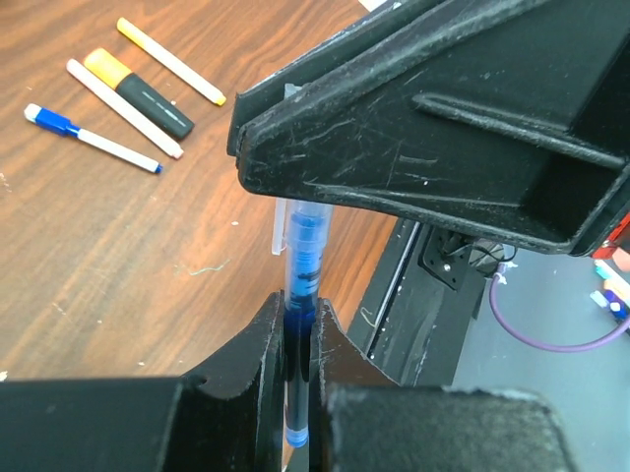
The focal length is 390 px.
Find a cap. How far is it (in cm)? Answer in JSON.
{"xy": [99, 61], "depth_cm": 34.9}
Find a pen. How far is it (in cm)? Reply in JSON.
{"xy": [37, 115], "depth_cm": 31.5}
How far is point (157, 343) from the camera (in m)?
0.318
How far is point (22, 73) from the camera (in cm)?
32.9
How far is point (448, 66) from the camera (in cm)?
6.9
